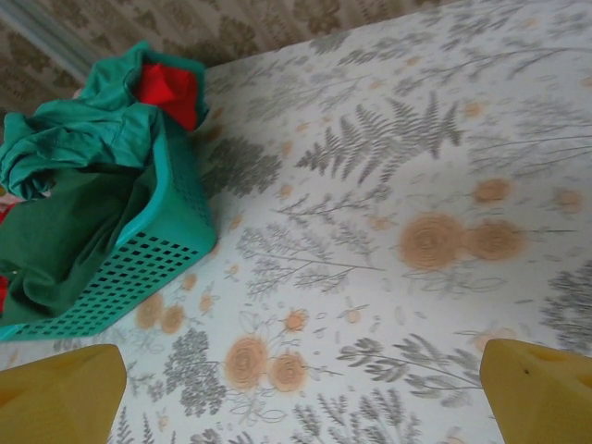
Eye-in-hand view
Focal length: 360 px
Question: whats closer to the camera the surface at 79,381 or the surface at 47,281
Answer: surface at 79,381

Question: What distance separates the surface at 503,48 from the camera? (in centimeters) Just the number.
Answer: 30.8

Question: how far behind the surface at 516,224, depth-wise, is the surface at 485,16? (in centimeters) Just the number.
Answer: 10.0

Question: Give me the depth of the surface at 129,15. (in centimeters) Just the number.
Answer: 56.9

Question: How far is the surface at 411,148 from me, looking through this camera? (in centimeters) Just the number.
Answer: 30.9

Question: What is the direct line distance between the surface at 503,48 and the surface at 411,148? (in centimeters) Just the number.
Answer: 11.8

